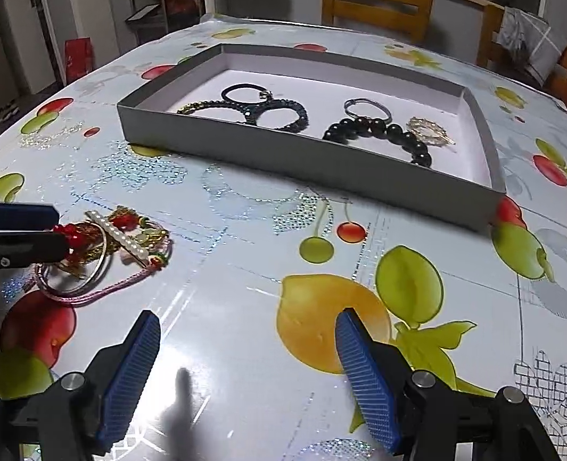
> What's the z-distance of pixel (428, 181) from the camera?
approx. 7 inches
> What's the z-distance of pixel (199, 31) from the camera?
approx. 21 inches
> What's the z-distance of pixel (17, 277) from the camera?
approx. 6 inches
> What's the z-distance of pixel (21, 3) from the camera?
approx. 68 inches
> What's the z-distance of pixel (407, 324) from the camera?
approx. 6 inches
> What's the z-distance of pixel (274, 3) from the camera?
approx. 47 inches
